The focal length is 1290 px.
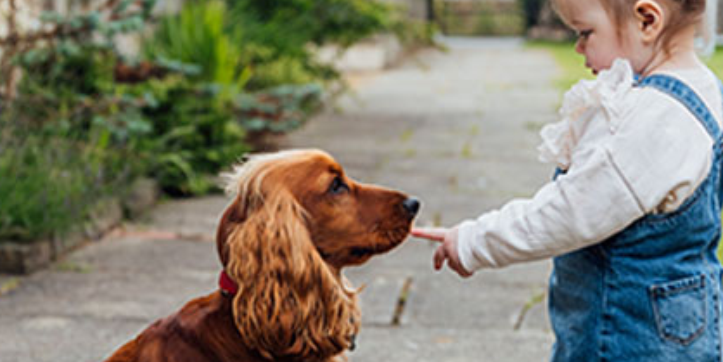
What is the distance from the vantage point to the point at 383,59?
16306 millimetres

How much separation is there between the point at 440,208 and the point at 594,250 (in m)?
4.28

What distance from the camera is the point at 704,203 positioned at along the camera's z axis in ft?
8.22

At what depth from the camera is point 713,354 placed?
254 cm

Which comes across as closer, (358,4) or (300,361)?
(300,361)

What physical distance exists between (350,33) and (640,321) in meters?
8.14

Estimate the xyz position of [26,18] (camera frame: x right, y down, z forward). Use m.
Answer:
(-2.07, -1.01, 7.96)

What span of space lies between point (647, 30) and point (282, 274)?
84 cm

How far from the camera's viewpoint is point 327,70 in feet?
34.2

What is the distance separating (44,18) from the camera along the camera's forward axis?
6.56m

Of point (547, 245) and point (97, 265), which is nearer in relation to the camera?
point (547, 245)

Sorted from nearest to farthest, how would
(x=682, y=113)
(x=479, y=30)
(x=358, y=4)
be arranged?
(x=682, y=113) < (x=358, y=4) < (x=479, y=30)

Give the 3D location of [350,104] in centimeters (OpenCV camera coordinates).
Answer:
(-10, -70, 1184)

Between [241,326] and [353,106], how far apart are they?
9.33 metres

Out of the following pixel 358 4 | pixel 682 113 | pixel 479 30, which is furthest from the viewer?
pixel 479 30

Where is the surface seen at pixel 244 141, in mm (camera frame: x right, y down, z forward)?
(-726, -247, 8008)

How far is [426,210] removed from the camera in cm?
676

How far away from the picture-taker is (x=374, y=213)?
99.9 inches

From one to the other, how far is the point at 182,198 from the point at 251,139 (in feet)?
3.10

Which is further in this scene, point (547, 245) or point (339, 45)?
point (339, 45)

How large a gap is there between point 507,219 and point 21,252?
3314 millimetres

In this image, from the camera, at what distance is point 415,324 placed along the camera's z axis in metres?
4.74

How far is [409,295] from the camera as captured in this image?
205 inches
